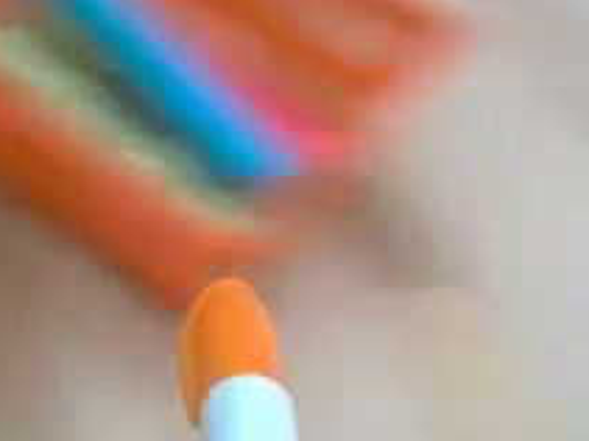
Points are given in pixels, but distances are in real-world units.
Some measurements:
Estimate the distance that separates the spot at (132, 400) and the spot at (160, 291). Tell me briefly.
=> About 34 millimeters, straight-line.
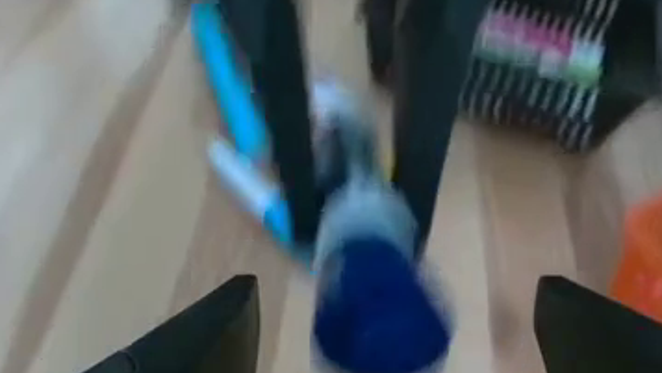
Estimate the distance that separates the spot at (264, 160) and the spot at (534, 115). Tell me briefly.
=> About 142 millimeters, straight-line.
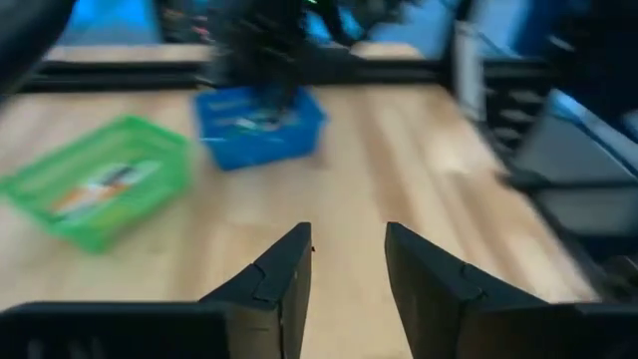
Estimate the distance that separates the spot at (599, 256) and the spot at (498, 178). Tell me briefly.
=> About 130 millimeters, straight-line.
